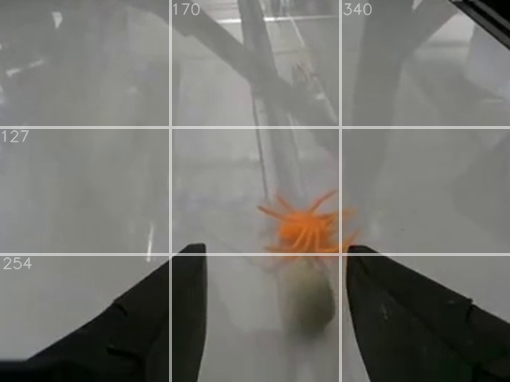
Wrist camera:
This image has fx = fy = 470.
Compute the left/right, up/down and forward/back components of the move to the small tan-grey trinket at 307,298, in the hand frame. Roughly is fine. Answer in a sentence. Along the gripper's own axes, the small tan-grey trinket at 307,298 is offset from the fingertips by 11 mm right, 25 mm down and 23 mm forward.
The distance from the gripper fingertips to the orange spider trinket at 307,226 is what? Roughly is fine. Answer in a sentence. The orange spider trinket at 307,226 is located 55 mm from the end effector's fingertips.
